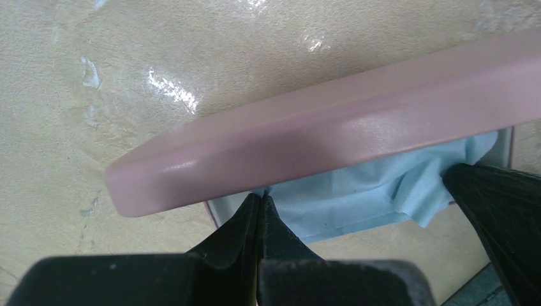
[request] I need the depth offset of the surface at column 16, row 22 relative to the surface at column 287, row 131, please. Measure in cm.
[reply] 6.7
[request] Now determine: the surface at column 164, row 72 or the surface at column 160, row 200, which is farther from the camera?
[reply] surface at column 164, row 72
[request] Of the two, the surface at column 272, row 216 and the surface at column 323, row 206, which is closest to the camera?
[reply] surface at column 272, row 216
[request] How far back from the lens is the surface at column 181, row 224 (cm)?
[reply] 17.4
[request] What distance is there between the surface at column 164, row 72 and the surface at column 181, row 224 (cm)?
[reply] 9.3
